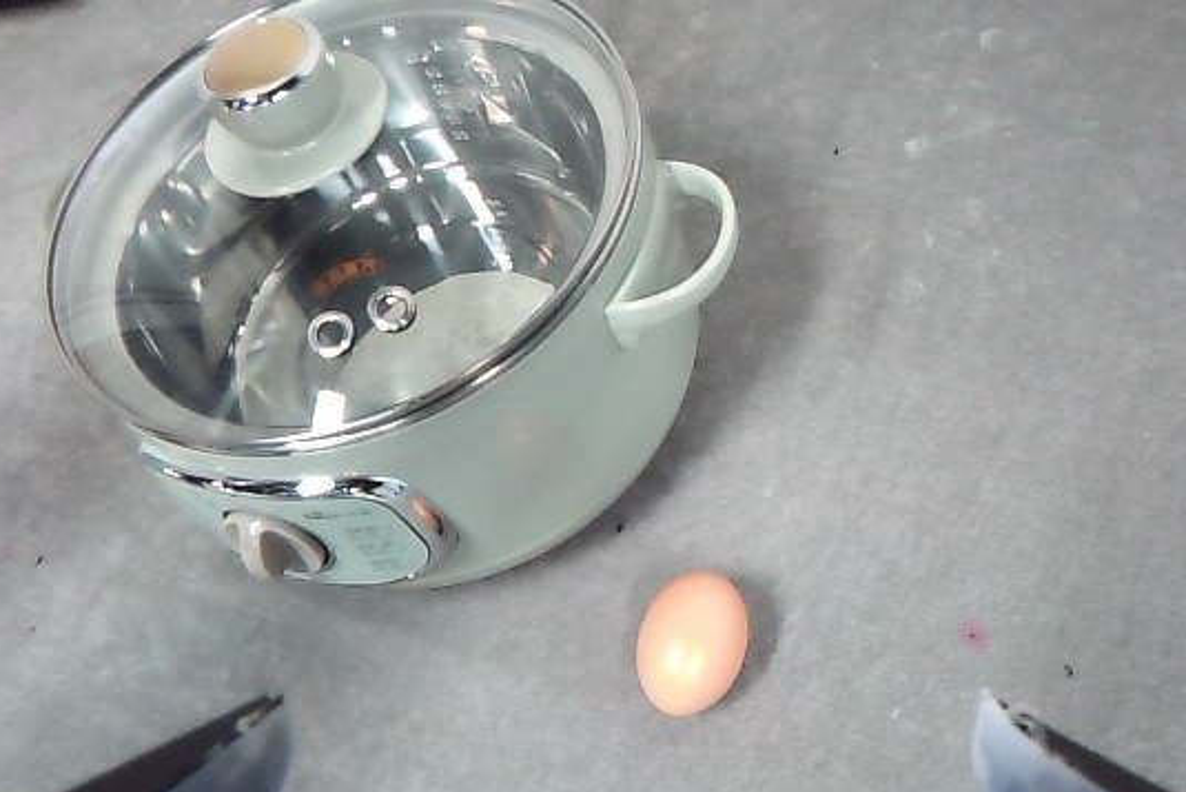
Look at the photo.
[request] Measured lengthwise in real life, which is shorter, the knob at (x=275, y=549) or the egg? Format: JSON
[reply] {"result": "knob"}
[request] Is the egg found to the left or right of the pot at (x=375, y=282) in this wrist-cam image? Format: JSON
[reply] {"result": "right"}
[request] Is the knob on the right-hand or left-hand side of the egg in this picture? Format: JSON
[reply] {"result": "left"}
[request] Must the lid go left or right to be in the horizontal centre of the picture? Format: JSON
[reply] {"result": "right"}
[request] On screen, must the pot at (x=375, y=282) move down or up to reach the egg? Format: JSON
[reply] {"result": "down"}
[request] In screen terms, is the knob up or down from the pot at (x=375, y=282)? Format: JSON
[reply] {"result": "down"}
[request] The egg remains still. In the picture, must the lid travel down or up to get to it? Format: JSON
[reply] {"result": "down"}
